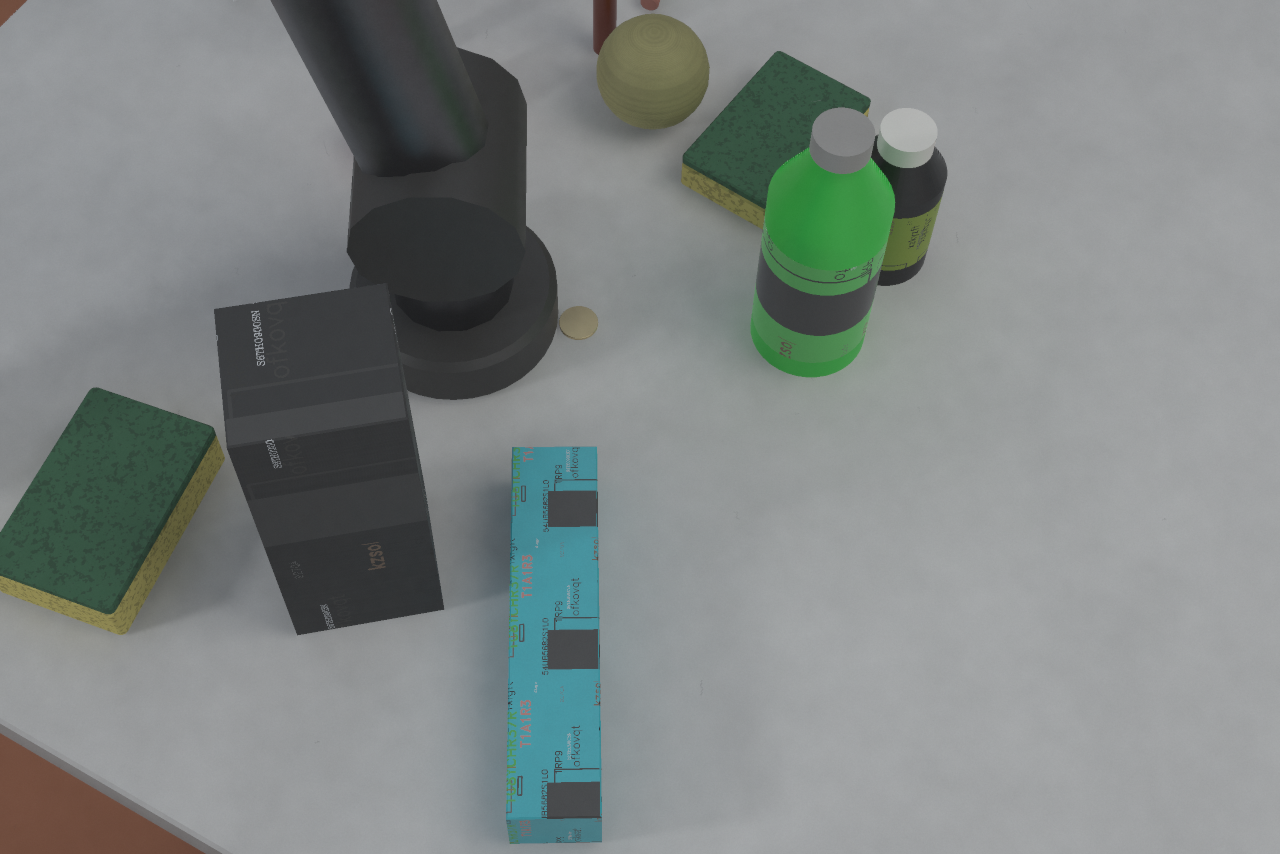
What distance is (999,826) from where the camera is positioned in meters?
0.819

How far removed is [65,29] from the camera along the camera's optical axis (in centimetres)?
106.4

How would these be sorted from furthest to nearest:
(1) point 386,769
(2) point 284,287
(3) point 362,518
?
1. (2) point 284,287
2. (1) point 386,769
3. (3) point 362,518

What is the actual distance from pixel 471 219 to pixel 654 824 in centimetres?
29.9

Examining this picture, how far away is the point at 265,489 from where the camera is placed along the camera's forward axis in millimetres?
733

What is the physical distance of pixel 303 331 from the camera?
0.728 meters

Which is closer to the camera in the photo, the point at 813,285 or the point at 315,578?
the point at 315,578

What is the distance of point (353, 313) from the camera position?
0.733 meters

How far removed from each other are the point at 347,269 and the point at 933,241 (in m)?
0.336

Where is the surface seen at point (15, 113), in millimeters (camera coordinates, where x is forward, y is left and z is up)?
(1030, 374, 188)

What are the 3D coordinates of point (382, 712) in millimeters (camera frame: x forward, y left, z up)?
(842, 126, -140)

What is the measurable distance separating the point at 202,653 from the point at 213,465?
102 mm

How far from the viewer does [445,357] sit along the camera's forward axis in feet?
2.971

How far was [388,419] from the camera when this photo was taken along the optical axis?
2.318ft

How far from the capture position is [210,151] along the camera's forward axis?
1018 mm

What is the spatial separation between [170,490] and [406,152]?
218 mm

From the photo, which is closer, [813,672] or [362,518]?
[362,518]
